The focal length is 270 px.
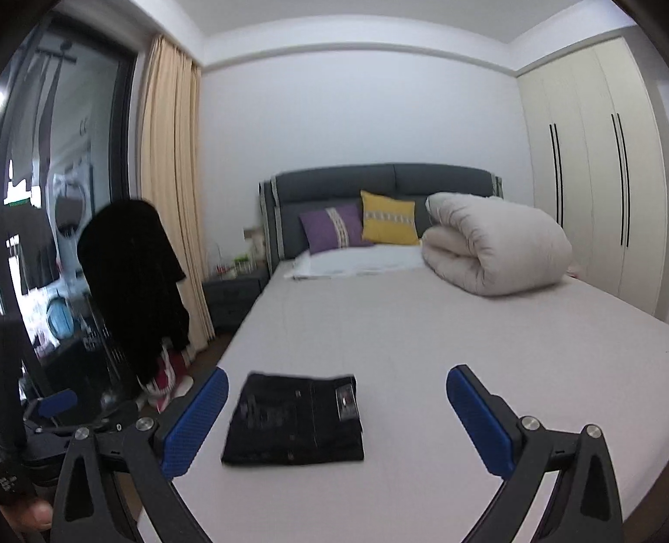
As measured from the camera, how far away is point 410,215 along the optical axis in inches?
63.51

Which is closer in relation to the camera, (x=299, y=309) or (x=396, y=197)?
(x=299, y=309)

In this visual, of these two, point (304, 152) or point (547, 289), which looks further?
point (304, 152)

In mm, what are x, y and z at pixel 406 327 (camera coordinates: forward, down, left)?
(784, 167, -218)

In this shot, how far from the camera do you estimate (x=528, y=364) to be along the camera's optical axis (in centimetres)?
49.9

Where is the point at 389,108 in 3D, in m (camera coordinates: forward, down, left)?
(1.637, -1.167, -0.385)

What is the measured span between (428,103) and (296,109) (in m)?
0.958

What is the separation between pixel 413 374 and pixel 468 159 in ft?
5.932

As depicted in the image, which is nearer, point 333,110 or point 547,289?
point 547,289

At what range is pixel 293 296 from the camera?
1.118 meters

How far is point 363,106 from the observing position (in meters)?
1.631

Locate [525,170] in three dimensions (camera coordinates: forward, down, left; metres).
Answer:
(1.764, -0.894, -1.627)

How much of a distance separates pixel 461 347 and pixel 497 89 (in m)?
2.248

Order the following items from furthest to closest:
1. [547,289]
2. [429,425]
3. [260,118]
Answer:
[260,118]
[547,289]
[429,425]

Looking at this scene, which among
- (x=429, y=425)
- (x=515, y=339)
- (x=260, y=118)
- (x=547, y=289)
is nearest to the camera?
(x=429, y=425)

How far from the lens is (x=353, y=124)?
1.664 m

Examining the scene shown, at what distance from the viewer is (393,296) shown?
3.424 feet

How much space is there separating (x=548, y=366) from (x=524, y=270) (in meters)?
0.491

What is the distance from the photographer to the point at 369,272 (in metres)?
1.392

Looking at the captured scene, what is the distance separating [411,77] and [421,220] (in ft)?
3.722

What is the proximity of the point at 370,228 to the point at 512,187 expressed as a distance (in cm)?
135.5

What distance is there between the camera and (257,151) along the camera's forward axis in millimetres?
1679

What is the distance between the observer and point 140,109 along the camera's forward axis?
0.928 meters
